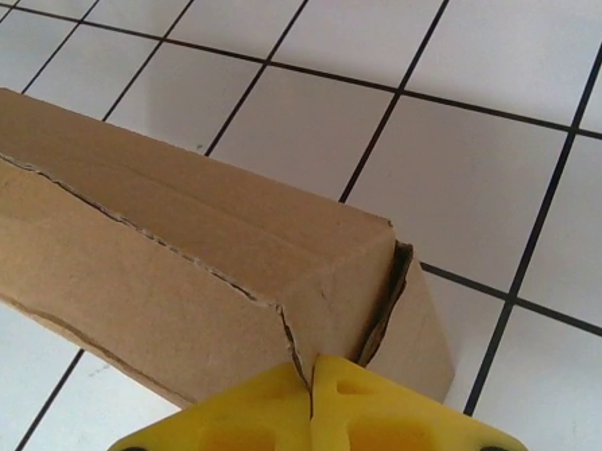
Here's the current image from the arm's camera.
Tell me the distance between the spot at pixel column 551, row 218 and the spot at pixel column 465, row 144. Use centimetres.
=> about 6.1 centimetres
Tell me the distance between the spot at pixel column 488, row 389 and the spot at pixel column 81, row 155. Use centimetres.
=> about 19.6 centimetres
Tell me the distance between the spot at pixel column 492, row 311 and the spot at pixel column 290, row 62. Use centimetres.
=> about 20.9 centimetres
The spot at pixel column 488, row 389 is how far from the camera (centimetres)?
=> about 23.7 centimetres
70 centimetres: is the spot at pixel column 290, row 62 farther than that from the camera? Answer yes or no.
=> no
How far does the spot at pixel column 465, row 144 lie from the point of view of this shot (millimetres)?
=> about 293 millimetres
